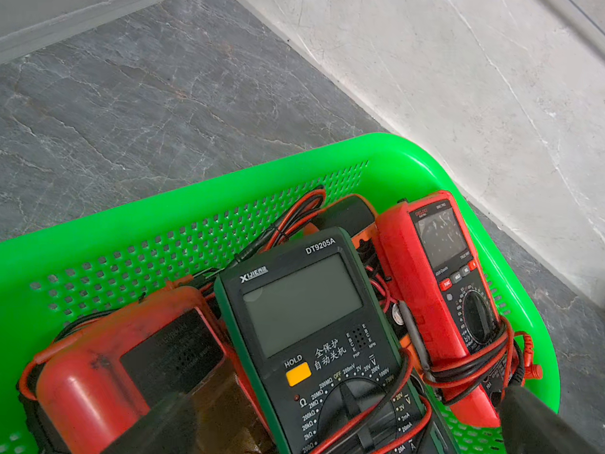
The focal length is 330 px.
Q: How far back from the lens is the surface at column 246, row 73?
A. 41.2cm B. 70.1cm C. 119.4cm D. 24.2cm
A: A
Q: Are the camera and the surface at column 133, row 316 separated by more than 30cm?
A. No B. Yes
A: A
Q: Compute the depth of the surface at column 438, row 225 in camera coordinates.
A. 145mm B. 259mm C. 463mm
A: B
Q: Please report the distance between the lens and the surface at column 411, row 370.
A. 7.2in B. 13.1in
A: A
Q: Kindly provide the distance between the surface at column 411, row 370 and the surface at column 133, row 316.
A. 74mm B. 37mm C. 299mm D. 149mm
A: D
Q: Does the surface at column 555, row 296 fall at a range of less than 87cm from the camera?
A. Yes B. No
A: A
